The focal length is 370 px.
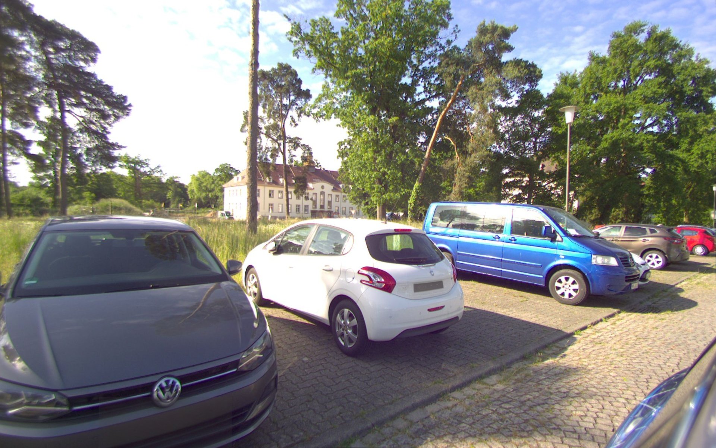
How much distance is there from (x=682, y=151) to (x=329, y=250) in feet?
176

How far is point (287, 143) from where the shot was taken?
5251 cm

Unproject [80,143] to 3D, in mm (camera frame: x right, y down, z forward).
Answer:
(-28762, -7768, 39039)

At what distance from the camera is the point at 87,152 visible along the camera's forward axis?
37.4 m

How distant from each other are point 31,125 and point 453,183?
143 feet

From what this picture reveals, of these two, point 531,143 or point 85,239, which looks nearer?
point 85,239

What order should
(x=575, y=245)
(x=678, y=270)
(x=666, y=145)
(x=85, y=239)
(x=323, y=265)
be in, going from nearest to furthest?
(x=85, y=239) → (x=323, y=265) → (x=575, y=245) → (x=678, y=270) → (x=666, y=145)

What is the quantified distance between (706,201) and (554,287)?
3531 inches

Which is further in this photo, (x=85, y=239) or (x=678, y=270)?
(x=678, y=270)

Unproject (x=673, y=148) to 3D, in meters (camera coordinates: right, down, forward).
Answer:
(44.54, -9.55, 51.44)

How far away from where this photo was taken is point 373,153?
39.8 meters

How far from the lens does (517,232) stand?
8209mm

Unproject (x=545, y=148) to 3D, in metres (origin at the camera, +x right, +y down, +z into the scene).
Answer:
(24.86, -8.82, 47.91)

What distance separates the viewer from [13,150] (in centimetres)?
4135

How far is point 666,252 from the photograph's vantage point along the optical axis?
13.1 meters

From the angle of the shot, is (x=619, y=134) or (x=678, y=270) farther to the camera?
(x=619, y=134)

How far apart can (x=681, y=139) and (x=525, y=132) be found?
25029mm

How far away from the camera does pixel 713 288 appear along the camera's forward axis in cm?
925

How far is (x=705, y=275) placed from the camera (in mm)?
11813

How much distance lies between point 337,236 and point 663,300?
25.1 ft

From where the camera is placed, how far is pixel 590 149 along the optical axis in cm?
5049

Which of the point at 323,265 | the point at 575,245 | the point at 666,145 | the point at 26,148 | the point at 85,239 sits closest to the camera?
the point at 85,239

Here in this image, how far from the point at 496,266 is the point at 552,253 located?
1.24 m
